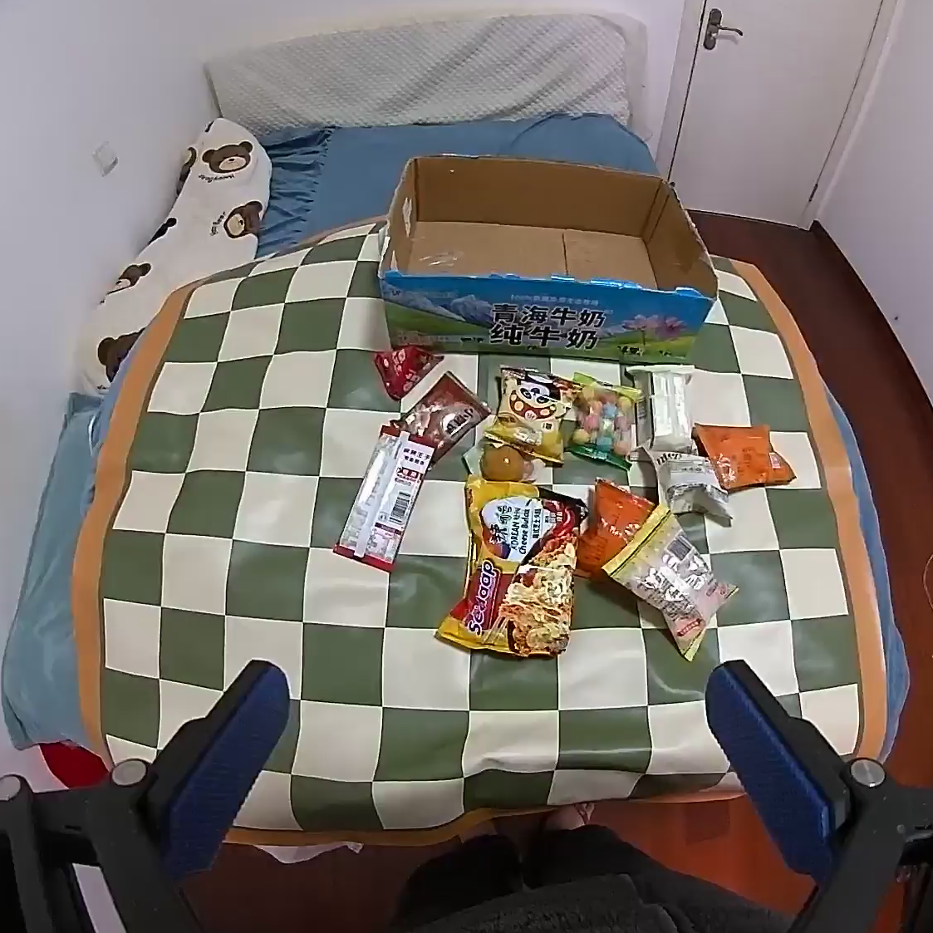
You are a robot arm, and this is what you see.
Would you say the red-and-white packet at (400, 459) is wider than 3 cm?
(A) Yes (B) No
A
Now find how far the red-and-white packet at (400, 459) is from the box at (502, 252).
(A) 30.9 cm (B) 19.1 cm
A
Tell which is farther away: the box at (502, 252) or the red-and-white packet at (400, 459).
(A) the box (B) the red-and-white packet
A
